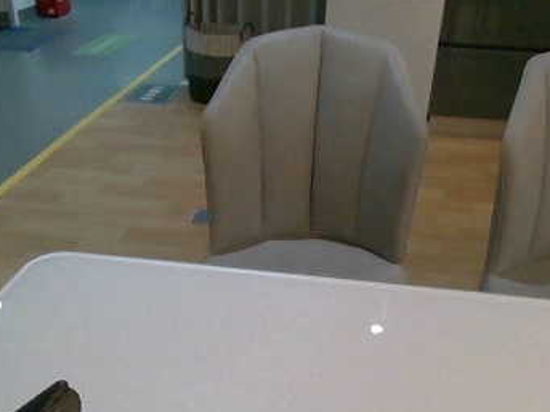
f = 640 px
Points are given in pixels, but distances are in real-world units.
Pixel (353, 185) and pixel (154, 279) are 0.76 meters apart.
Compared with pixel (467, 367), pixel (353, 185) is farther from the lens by 0.82 meters.
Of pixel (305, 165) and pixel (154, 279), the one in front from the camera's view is pixel (154, 279).
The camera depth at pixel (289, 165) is 1.50 meters.
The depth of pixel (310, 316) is 0.74 meters.
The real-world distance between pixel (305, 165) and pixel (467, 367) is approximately 0.89 meters.
